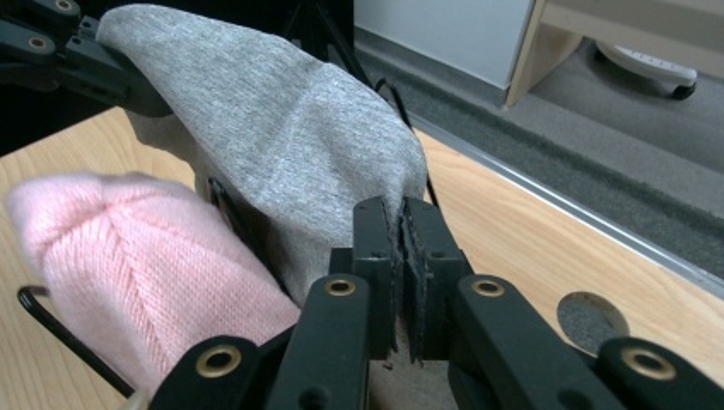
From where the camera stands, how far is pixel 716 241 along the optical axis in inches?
38.62

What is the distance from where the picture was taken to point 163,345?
0.098 meters

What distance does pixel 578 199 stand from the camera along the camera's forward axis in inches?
42.91

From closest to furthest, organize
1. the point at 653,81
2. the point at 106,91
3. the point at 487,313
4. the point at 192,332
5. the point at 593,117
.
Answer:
the point at 487,313
the point at 192,332
the point at 106,91
the point at 593,117
the point at 653,81

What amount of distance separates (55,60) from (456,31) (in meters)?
1.405

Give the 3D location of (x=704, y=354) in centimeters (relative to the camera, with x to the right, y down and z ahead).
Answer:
(23.9, 10.4, 25.8)

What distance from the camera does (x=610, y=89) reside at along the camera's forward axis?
142.3cm

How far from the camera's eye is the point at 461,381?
6.8cm

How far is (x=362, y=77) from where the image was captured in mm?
1406

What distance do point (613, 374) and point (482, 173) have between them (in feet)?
1.110

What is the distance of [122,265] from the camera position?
0.325 ft

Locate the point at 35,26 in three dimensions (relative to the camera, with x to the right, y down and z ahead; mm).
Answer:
(-131, -72, 148)

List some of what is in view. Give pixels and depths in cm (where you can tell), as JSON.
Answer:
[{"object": "grey hat", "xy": [282, 128], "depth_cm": 12.5}, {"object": "stand", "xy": [52, 328]}]

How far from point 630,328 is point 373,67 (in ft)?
4.888

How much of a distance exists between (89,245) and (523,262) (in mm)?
297

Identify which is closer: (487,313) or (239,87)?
(487,313)

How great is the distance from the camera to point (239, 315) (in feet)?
0.345

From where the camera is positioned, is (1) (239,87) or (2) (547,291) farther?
(2) (547,291)
